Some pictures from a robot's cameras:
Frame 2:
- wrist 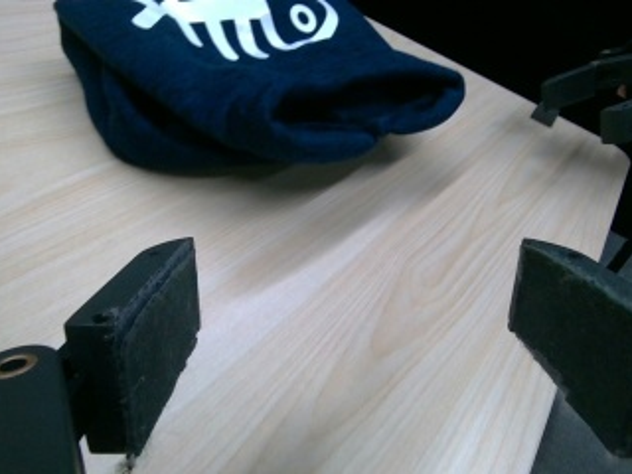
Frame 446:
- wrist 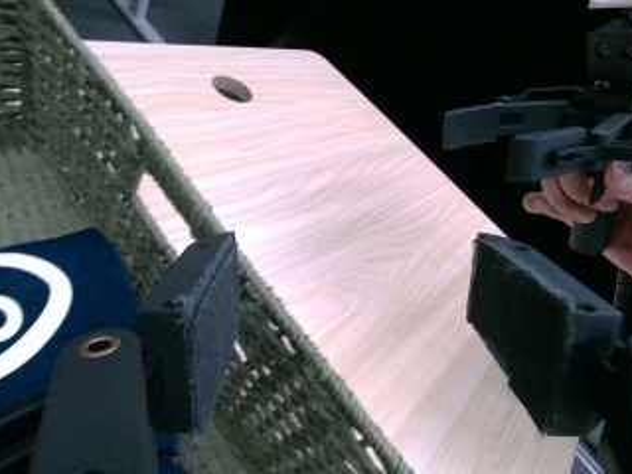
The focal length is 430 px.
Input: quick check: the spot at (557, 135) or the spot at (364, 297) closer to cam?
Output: spot at (557, 135)
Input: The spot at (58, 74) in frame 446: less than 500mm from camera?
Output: yes
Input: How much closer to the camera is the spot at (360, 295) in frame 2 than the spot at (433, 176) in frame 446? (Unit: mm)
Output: 419
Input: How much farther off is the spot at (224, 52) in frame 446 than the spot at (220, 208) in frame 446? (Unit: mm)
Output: 186
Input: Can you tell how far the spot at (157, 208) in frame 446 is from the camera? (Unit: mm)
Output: 340
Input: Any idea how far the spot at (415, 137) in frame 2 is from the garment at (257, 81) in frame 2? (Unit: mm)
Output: 151
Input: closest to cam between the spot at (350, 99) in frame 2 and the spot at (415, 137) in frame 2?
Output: spot at (350, 99) in frame 2
